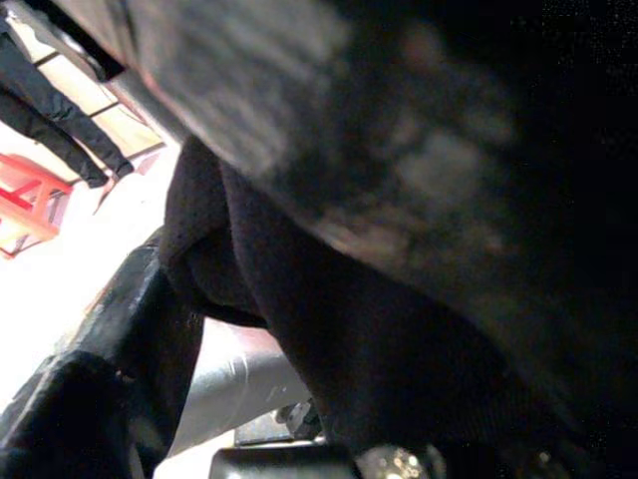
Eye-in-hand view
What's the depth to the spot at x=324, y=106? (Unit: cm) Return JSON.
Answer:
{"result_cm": 5.3}
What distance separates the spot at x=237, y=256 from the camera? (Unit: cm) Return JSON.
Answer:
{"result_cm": 6.4}
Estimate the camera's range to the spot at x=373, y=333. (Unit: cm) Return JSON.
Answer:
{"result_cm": 7.8}
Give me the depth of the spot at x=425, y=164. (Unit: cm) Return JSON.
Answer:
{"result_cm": 5.7}
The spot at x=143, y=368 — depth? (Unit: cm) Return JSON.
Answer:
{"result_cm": 6.0}
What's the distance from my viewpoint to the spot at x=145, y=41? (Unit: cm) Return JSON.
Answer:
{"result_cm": 5.7}
